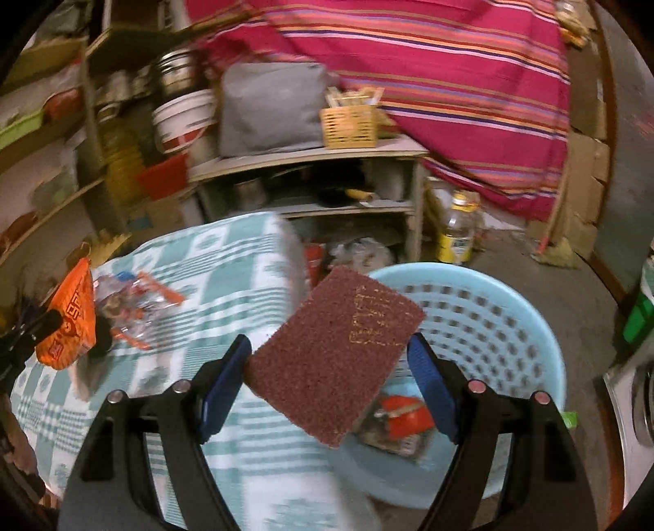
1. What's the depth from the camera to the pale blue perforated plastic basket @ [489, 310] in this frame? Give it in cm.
25.5 centimeters or so.
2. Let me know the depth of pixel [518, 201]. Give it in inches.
About 40.2 inches from the camera.
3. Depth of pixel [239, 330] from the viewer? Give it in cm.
It's roughly 26.3 centimeters from the lens.
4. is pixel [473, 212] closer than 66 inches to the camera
yes
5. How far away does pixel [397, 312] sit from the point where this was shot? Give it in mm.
That's 124 millimeters.
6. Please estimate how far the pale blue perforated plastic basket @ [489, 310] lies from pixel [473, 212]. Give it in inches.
Roughly 32.2 inches in a straight line.
